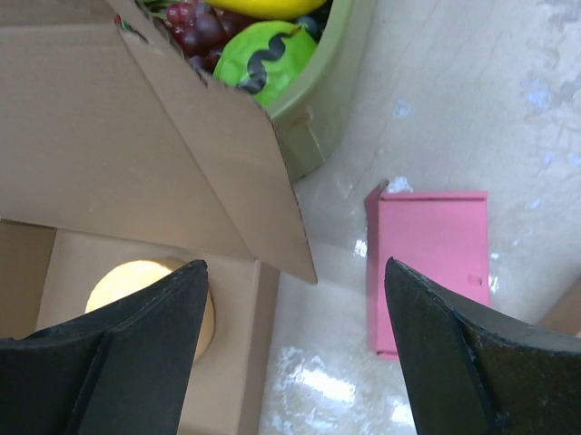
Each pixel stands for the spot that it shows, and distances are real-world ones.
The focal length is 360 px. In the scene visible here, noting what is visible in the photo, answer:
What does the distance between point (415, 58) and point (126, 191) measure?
0.874 ft

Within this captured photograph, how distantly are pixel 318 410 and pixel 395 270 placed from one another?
0.725ft

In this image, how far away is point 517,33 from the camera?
0.988 ft

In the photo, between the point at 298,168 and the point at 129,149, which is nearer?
the point at 129,149

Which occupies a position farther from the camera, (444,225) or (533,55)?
(533,55)

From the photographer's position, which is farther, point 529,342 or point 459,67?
point 459,67

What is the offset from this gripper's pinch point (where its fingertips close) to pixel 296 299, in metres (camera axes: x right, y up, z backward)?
(0.000, -0.050, -0.166)

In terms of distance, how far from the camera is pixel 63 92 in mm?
143

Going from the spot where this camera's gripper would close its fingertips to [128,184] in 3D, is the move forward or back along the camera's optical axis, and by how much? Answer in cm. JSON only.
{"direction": "forward", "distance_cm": 5.5}

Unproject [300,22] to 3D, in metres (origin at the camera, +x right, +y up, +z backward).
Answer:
(0.002, 0.143, -0.253)

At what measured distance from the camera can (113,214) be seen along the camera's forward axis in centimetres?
25.2

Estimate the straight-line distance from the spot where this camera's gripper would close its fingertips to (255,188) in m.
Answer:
0.039

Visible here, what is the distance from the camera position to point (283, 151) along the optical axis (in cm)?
22.3

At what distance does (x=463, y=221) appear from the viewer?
26.8 cm

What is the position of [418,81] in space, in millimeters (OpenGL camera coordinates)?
(107, 126, -315)

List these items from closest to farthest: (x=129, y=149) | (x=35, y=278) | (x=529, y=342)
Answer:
1. (x=529, y=342)
2. (x=129, y=149)
3. (x=35, y=278)

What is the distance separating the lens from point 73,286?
369mm

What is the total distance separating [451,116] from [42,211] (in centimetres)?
34.7

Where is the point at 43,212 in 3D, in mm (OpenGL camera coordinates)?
(-205, 9, -284)

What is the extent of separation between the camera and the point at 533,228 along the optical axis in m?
0.280

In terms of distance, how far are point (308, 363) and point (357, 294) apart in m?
0.074

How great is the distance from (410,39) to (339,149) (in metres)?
0.119

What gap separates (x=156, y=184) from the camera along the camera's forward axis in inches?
7.73

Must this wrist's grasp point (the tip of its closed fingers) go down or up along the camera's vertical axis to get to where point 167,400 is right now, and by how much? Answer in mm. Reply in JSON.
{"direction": "down", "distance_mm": 34}

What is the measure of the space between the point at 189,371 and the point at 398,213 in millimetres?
203

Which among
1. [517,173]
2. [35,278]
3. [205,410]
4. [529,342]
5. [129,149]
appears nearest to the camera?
[529,342]

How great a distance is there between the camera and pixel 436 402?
9.3cm
